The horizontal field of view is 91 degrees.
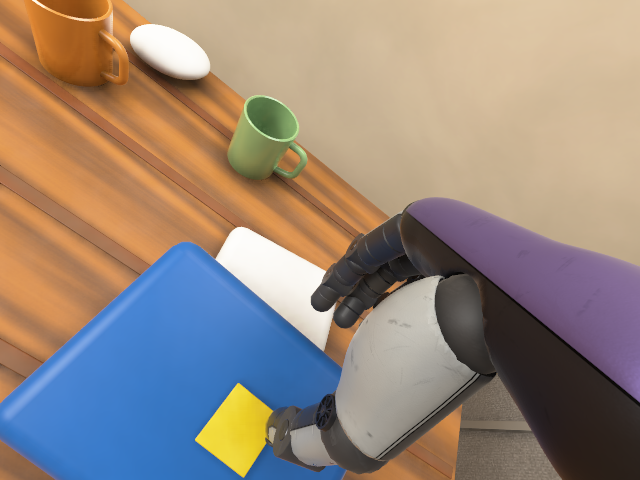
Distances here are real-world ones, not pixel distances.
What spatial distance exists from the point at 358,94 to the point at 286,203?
1.367 ft

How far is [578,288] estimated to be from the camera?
0.285 ft

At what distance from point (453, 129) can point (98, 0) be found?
0.691 meters

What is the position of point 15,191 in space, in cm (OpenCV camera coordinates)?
(-33.0, -5.3, 33.9)

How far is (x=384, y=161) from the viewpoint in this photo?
87.2 centimetres

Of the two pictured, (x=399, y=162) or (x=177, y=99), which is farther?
(x=399, y=162)

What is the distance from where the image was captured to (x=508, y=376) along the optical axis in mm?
95

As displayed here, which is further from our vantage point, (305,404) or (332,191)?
(332,191)

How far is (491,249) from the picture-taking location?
0.394ft

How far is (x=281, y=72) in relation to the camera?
811 millimetres

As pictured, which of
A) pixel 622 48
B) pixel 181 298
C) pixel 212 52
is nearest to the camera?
pixel 181 298

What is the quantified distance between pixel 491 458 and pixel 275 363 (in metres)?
1.235

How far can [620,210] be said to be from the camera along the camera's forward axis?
72.0cm

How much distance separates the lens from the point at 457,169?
80.5 cm

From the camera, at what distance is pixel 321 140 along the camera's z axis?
0.906 meters

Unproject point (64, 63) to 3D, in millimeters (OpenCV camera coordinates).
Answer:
(-325, -224, 398)

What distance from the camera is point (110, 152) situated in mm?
413

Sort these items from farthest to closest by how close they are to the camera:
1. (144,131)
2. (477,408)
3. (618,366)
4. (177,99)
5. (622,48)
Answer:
(477,408) > (622,48) > (177,99) > (144,131) > (618,366)

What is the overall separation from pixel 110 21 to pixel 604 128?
86.5 centimetres

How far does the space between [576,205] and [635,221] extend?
4.88 inches

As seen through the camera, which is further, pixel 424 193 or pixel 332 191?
pixel 424 193

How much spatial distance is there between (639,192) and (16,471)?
1075 mm

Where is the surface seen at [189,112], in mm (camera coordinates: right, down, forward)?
(-211, -206, 505)
